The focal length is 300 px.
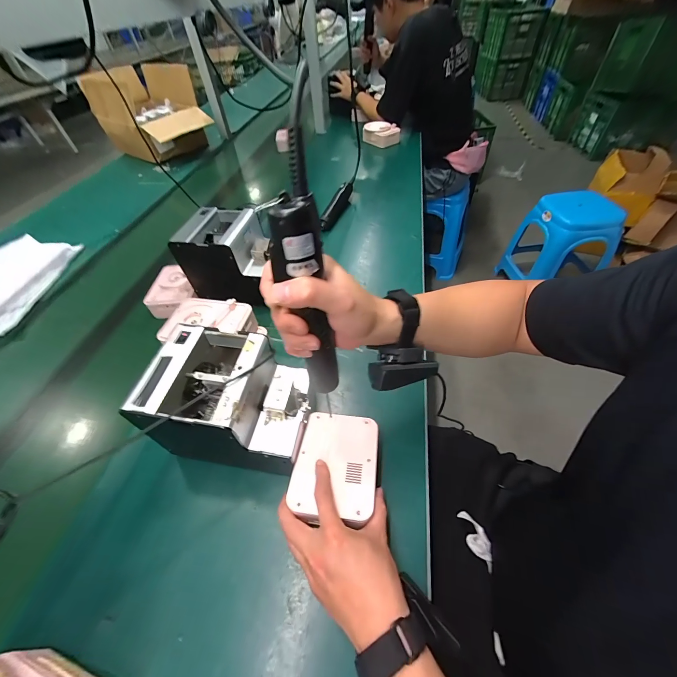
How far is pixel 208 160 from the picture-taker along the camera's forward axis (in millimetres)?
1241

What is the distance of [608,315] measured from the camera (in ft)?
0.876

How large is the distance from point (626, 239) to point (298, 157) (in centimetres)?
210.4

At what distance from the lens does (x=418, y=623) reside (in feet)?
0.870

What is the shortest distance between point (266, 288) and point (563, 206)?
158.1 centimetres

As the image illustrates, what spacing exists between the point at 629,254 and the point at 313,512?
6.839ft

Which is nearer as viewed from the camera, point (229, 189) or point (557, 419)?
point (557, 419)

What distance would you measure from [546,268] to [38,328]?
1.888m

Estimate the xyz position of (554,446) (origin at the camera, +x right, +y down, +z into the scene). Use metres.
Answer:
(0.669, 0.337, 0.920)

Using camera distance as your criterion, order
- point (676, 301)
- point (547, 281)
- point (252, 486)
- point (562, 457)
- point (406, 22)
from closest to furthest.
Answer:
point (676, 301) → point (547, 281) → point (252, 486) → point (562, 457) → point (406, 22)

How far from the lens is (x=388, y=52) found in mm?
1987

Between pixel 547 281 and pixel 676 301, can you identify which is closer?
pixel 676 301

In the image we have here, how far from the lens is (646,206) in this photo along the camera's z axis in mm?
1520

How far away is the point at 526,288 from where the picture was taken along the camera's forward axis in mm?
351

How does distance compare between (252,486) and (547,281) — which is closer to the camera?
(547,281)

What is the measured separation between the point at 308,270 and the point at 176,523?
0.370m

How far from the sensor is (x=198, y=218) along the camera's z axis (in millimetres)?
567

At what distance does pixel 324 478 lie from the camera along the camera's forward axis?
1.109 ft

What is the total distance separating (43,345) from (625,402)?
931mm

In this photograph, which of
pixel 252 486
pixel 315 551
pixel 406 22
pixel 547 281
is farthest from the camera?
pixel 406 22

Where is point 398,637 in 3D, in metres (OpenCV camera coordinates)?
(0.049, 0.245, 0.243)

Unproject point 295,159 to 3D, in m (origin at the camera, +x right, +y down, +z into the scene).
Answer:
(-0.028, -0.116, 0.192)

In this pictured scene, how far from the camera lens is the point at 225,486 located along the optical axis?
39.9cm
